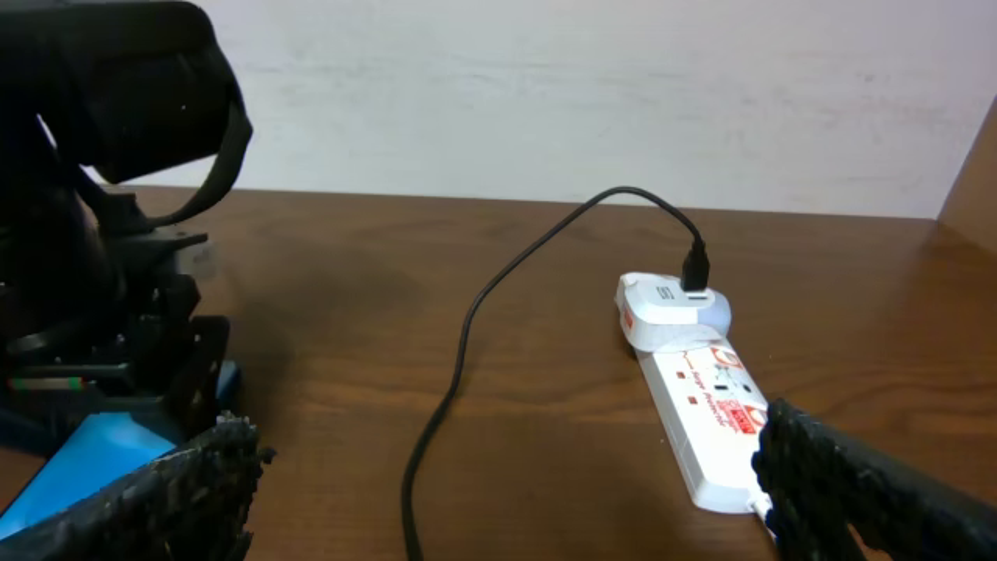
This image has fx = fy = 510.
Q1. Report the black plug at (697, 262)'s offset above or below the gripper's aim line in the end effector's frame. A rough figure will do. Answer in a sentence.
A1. The TCP, moving up or down in the gripper frame to center on the black plug at (697, 262), needs to go 6cm down.

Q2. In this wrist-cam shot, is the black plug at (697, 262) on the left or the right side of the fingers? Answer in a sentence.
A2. In this image, the black plug at (697, 262) sits on the gripper's right.

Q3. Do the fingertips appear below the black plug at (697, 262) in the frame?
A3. Yes.

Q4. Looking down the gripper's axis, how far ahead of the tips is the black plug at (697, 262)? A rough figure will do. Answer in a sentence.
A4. The black plug at (697, 262) lies ahead of the gripper tips, along the gripper axis, by 24cm.

